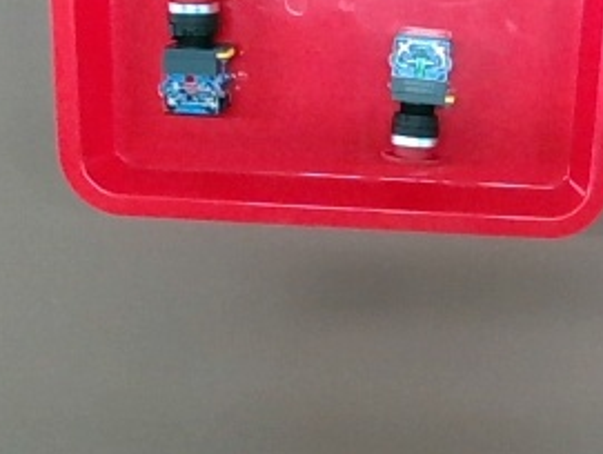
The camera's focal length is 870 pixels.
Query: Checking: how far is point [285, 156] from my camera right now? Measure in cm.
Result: 55.2 cm.
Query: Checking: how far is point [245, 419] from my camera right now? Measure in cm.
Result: 60.9 cm.
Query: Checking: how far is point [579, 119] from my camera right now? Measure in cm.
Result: 50.7 cm.
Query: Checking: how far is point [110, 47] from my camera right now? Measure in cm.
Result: 54.9 cm.
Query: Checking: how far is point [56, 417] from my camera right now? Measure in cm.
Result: 63.0 cm.
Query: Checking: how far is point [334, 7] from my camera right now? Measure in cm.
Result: 52.0 cm.
